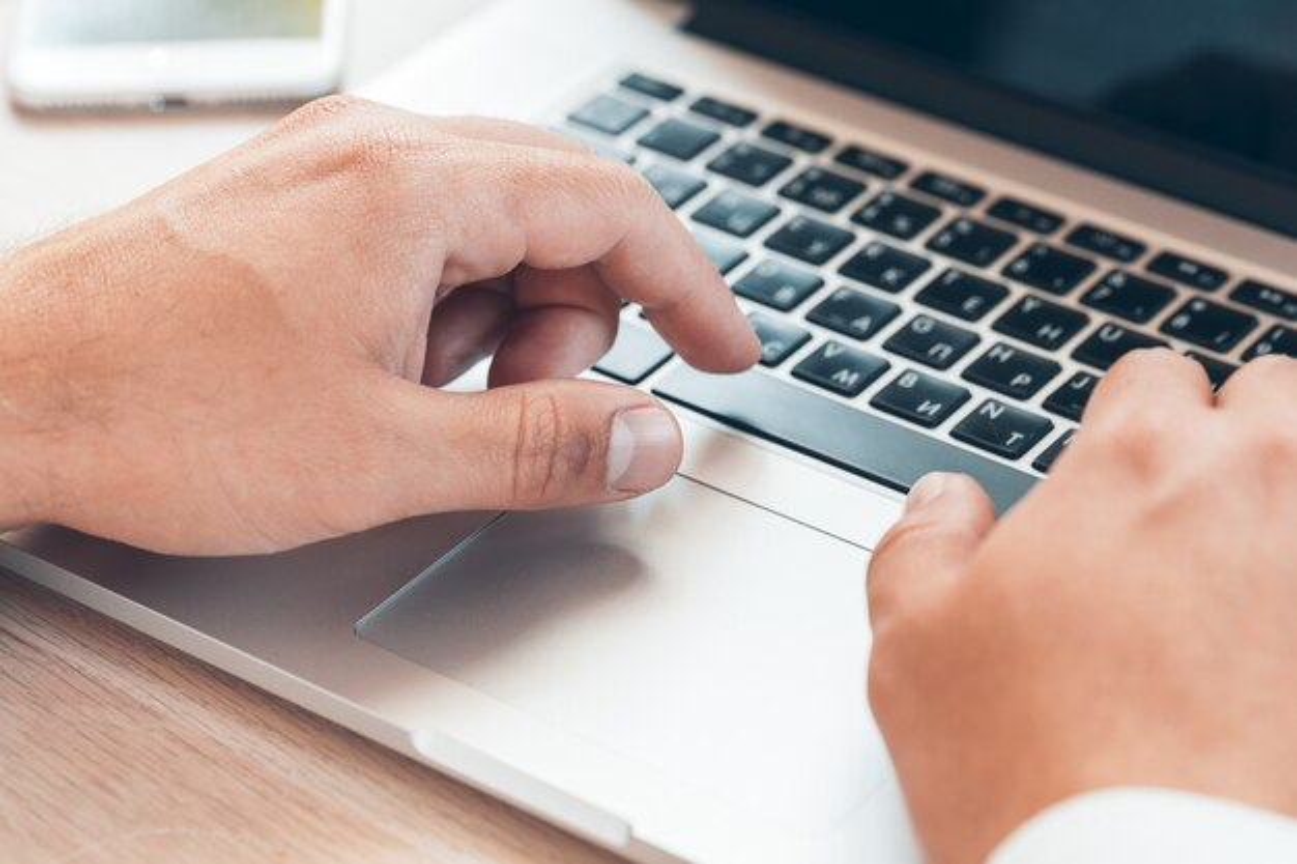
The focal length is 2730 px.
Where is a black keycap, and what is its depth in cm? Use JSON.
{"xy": [838, 434], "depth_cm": 55.8}
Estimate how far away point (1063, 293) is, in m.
0.60
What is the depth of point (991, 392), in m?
0.57
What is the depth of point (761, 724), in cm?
49.1
